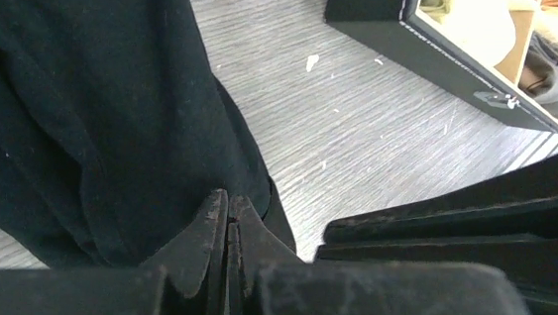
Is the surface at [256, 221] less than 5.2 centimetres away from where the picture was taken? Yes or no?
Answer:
no
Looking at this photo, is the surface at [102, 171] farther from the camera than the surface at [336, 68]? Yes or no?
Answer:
no
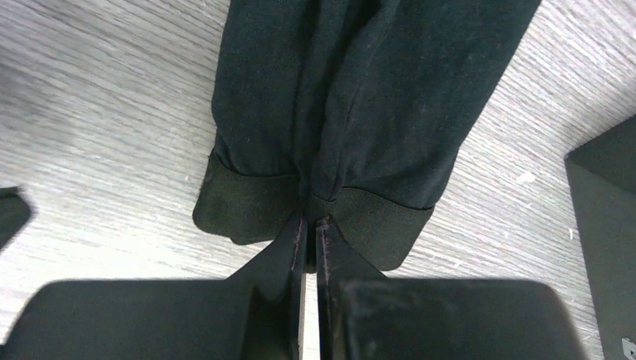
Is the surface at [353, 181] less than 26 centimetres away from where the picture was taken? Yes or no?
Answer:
yes
